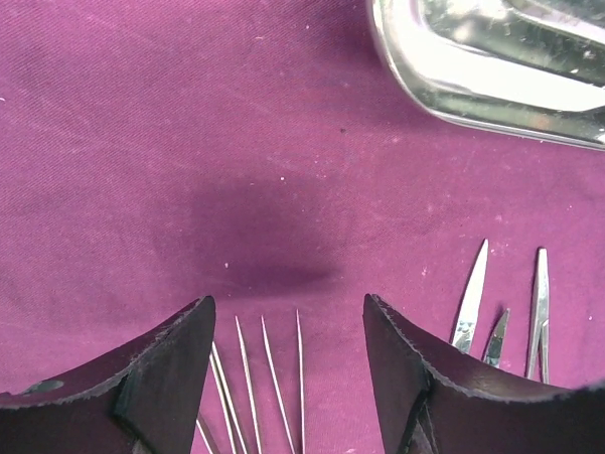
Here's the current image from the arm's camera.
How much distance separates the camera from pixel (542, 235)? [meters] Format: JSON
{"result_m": 0.186}
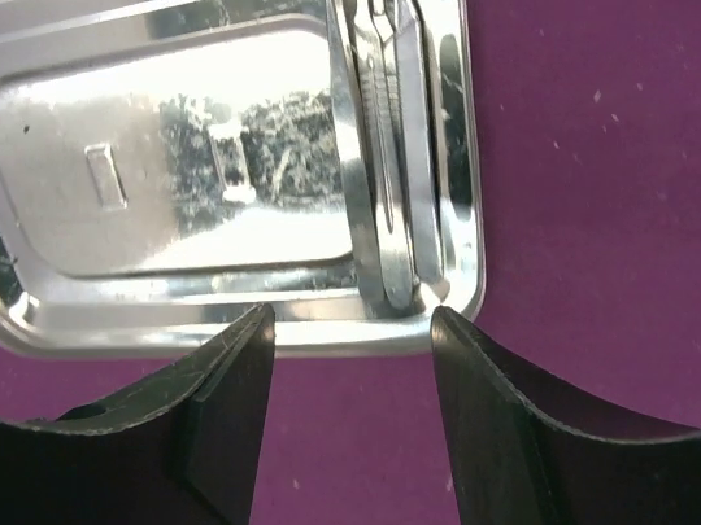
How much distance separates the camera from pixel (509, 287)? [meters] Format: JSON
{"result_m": 0.196}
